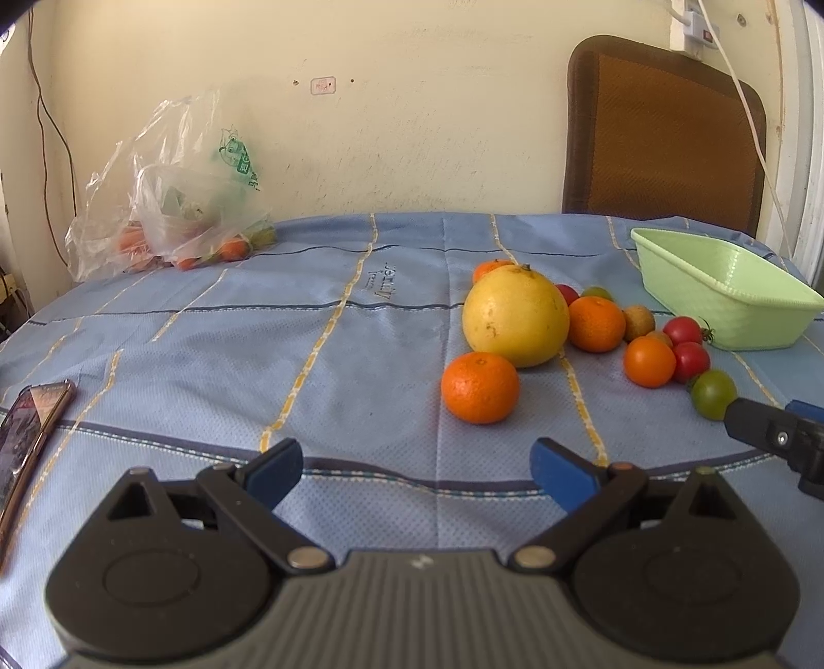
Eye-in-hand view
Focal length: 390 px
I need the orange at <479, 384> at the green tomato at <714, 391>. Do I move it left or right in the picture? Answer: right
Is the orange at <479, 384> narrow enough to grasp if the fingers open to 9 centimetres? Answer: yes
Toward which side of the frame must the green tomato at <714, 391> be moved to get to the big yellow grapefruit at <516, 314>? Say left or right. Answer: left
